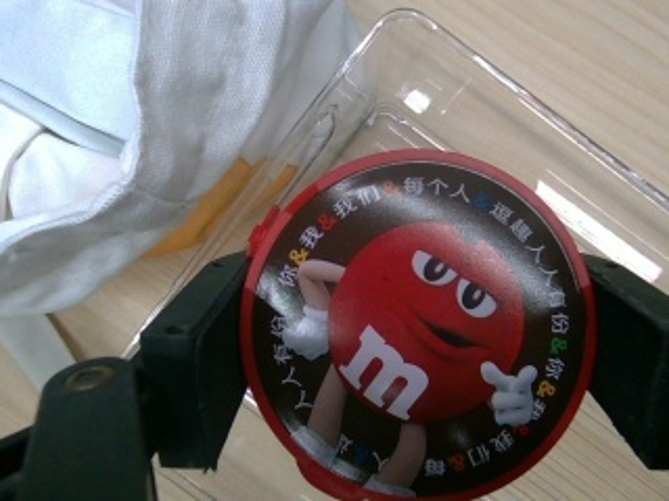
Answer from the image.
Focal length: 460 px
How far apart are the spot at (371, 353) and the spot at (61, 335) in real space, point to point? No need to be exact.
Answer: 19 centimetres
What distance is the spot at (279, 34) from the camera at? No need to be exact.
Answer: 12 centimetres
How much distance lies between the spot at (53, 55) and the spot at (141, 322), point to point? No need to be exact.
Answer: 12 centimetres
